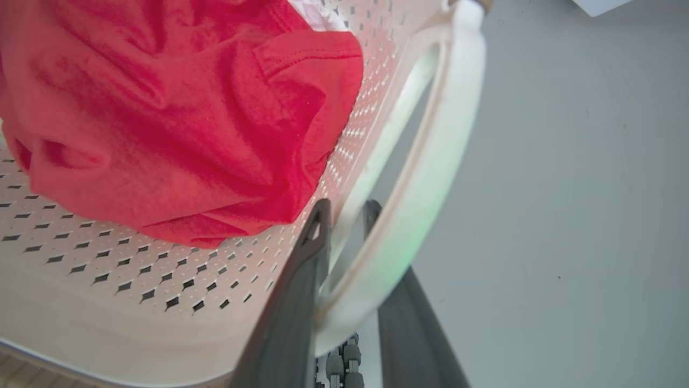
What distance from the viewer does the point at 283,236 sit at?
193 mm

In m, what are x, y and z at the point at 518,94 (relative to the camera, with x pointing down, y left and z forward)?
(-0.143, -0.262, 0.387)

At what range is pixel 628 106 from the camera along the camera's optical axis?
39.5 centimetres

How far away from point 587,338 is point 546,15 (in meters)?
0.479

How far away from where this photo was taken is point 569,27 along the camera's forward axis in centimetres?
37.6

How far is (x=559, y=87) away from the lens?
389 millimetres

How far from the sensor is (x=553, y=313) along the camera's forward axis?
367 millimetres

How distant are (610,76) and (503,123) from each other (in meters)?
0.192

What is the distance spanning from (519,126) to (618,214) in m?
0.232

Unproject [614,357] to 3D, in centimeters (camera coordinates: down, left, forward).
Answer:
(25.0, -40.6, 36.6)

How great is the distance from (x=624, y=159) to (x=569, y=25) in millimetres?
229

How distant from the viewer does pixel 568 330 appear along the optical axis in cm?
37.0

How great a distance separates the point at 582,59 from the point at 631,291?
0.362 metres

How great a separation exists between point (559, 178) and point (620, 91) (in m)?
0.168

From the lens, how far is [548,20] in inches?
14.72

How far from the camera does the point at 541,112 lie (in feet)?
1.290

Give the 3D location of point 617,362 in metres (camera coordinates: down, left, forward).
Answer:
(0.258, -0.412, 0.365)

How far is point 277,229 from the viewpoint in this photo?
0.653ft
